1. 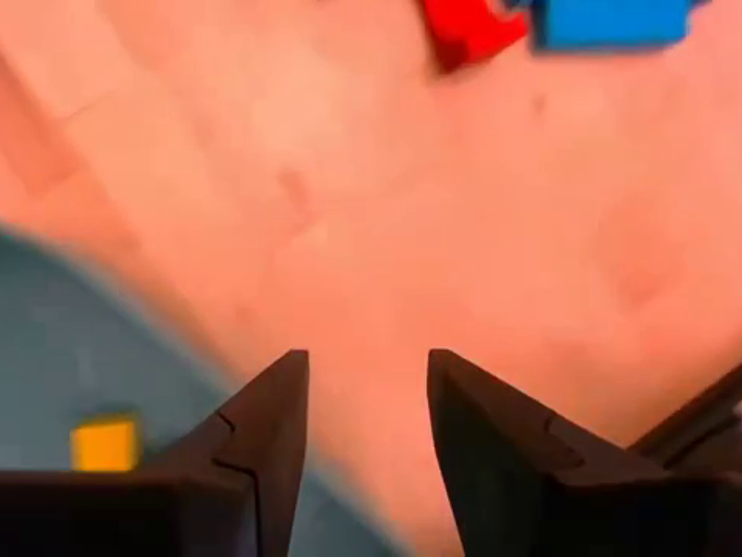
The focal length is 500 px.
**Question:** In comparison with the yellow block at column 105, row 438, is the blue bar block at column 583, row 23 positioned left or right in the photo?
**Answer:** right

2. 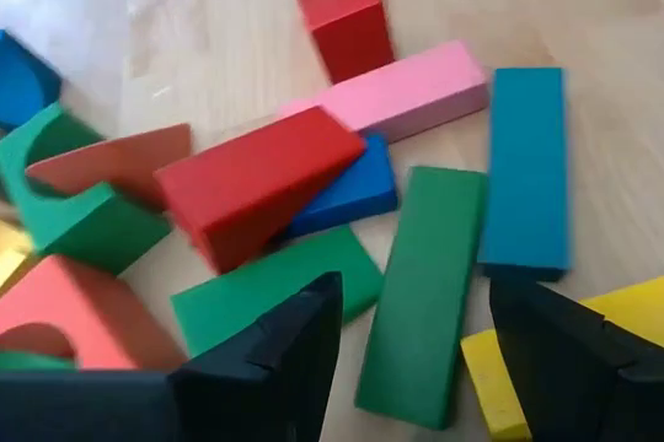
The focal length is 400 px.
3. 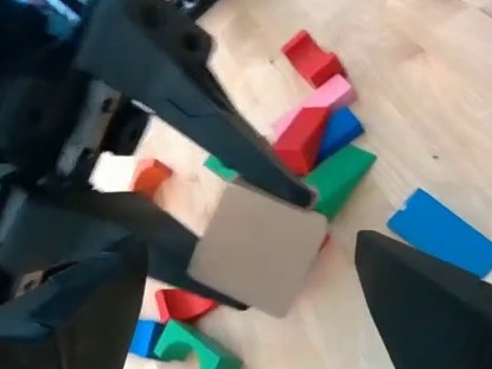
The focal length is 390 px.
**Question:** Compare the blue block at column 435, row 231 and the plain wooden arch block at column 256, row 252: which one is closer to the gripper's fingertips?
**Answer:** the plain wooden arch block

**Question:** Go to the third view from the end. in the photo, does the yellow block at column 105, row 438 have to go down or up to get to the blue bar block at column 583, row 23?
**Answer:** up

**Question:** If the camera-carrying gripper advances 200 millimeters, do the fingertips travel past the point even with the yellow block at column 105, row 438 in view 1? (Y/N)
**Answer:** Y

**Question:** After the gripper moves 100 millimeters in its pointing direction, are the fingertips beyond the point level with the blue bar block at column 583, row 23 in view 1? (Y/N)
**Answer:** N

